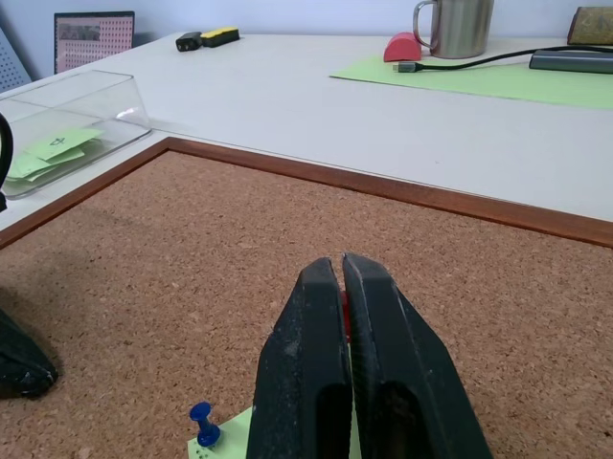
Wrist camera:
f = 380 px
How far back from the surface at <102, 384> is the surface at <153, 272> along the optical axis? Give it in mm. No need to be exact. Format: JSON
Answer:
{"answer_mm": 50}
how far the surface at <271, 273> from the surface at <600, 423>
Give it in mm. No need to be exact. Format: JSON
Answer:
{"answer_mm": 133}
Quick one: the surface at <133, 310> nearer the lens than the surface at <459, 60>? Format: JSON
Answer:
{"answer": true}
